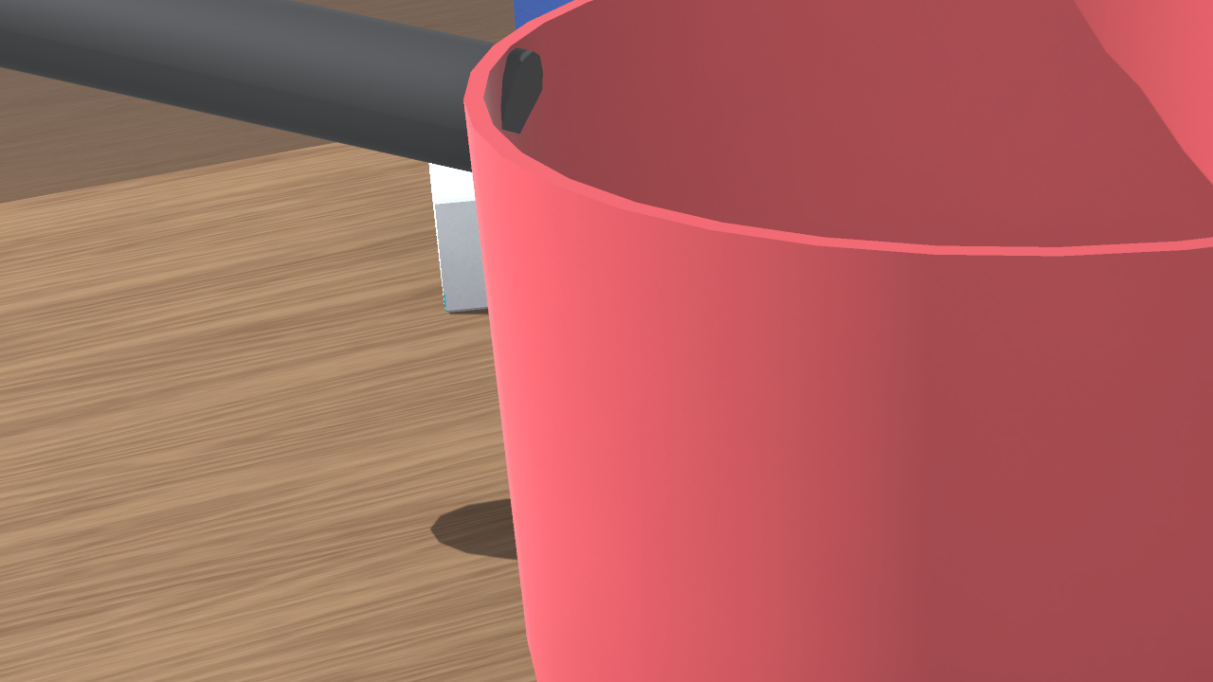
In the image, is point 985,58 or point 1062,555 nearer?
point 1062,555

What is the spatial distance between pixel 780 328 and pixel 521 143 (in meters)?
0.103

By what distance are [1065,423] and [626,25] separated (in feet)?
0.491

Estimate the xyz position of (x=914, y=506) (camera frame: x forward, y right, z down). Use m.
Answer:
(0.286, 0.039, 0.021)

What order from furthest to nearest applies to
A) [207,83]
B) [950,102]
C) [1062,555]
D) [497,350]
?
[950,102]
[207,83]
[497,350]
[1062,555]

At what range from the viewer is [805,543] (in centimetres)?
29.5

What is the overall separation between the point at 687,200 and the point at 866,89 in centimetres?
4.2

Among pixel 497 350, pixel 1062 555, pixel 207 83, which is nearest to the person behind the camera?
pixel 1062 555

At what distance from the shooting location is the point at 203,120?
12.502ft

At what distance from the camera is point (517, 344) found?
12.97 inches

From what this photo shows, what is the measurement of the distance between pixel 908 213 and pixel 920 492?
0.163 metres

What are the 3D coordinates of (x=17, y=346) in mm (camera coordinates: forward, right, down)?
(513, -134, 1)

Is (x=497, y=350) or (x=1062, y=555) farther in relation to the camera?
(x=497, y=350)

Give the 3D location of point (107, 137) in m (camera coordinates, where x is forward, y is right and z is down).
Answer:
(3.754, -0.832, -0.339)

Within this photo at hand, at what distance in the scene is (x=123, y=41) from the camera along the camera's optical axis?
1.232 ft

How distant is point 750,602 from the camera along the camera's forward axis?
304 millimetres

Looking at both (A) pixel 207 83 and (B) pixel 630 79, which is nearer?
(A) pixel 207 83

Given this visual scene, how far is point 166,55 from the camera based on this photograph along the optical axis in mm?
374

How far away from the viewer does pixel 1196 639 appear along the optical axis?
0.290 meters

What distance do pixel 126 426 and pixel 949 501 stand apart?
0.767 feet

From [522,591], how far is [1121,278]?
0.137 m

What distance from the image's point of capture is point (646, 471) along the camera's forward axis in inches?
12.10

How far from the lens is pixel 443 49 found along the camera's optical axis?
0.367 m
